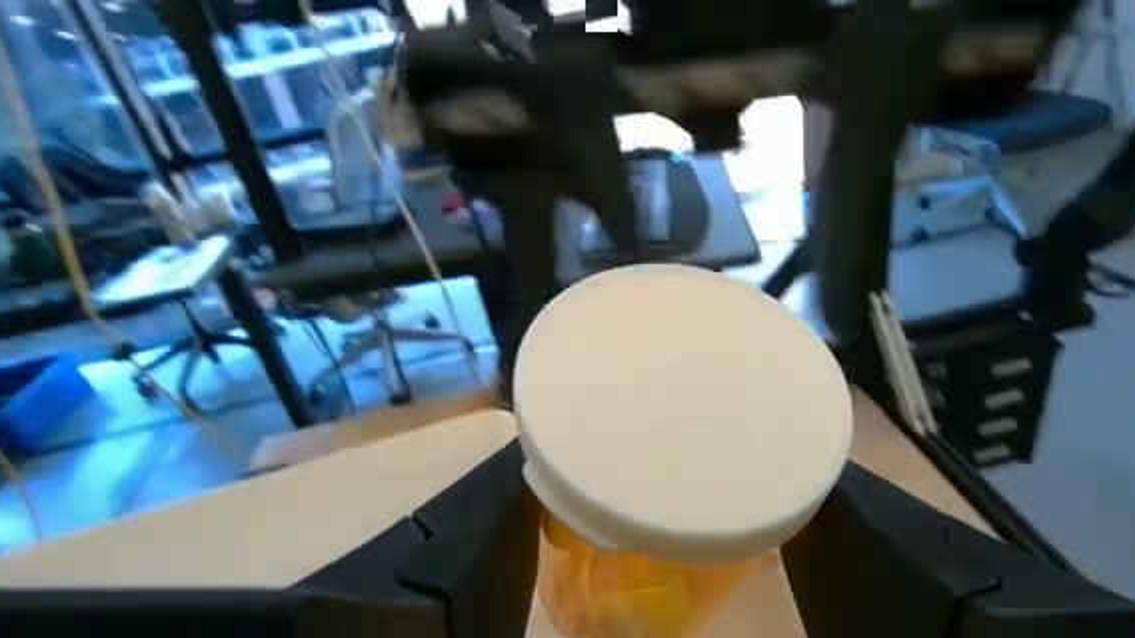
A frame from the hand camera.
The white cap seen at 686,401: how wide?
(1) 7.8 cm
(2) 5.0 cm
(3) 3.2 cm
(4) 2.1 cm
(2) 5.0 cm
